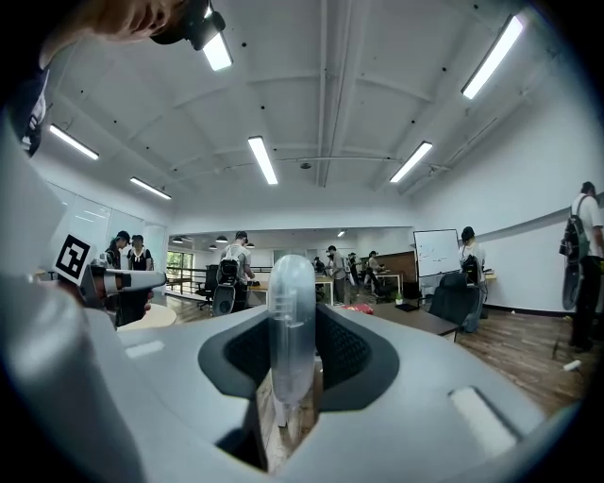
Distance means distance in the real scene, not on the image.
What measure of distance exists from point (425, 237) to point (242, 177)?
484.1 cm

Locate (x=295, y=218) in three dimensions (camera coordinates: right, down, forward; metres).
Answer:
(-0.189, -0.541, 3.830)

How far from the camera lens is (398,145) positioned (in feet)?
7.43

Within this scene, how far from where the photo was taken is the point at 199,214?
157.63 inches

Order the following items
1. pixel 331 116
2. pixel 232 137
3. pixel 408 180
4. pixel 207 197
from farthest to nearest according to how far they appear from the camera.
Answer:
pixel 207 197 → pixel 408 180 → pixel 232 137 → pixel 331 116

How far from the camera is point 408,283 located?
362.7cm

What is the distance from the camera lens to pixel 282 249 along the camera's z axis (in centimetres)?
621.8

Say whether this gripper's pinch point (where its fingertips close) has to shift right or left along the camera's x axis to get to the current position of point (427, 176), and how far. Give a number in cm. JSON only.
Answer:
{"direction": "right", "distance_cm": 298.2}

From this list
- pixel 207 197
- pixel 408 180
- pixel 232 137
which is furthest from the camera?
pixel 207 197

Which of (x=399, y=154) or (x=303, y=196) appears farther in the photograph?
(x=303, y=196)

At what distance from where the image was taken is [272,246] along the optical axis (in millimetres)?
6268

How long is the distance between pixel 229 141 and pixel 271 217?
214.3 centimetres

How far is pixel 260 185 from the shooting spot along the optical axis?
158.87 inches

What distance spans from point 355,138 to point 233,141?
2467mm

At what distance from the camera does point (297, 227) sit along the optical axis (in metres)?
3.78

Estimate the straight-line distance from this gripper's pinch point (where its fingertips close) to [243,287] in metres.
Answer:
2.14

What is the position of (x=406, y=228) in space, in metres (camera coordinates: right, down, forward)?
(3.563, -0.326, 4.263)

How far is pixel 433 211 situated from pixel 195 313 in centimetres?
634.5

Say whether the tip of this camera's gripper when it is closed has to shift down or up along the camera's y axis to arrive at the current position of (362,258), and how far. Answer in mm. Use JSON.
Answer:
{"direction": "down", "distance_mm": 769}

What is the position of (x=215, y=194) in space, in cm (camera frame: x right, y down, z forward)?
(-281.9, -140.7, 407.6)

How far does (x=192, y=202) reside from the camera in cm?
409.6

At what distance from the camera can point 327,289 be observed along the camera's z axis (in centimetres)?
497.7

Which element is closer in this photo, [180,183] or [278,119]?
[278,119]

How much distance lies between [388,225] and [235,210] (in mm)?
4451

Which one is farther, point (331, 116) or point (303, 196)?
point (303, 196)

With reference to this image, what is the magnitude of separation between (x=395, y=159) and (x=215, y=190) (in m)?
5.01

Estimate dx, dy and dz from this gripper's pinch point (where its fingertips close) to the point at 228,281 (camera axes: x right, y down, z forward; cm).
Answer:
(-101.3, 54.7, 168.2)
